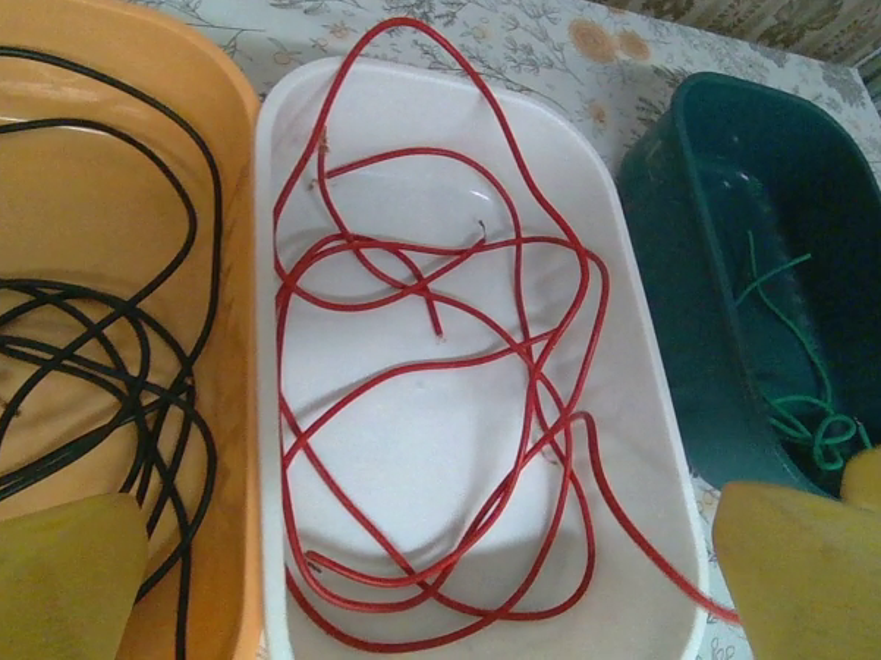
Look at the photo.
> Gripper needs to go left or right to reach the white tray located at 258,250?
left
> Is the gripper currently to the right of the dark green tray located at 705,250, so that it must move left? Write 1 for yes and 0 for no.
0
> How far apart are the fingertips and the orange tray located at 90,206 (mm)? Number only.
206
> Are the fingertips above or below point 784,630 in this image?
above
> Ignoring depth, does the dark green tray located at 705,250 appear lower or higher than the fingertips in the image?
higher
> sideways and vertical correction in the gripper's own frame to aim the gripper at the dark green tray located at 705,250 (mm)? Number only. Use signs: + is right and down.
137, 23
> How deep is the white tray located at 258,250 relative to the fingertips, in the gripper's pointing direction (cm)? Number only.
10
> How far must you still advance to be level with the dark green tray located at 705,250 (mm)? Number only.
191
